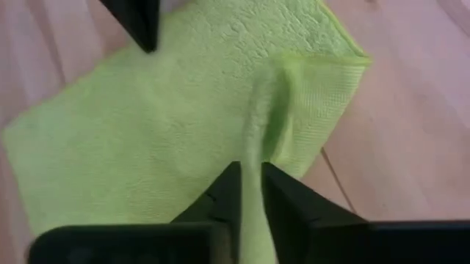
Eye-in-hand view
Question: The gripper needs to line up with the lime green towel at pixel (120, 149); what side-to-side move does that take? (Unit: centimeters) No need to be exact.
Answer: Roughly 11 cm to the left.

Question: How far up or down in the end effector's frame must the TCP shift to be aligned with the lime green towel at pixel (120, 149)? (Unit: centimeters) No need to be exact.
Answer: You'd move 3 cm down.

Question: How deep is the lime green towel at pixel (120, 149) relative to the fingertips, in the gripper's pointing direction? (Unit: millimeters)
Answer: 84 mm forward.

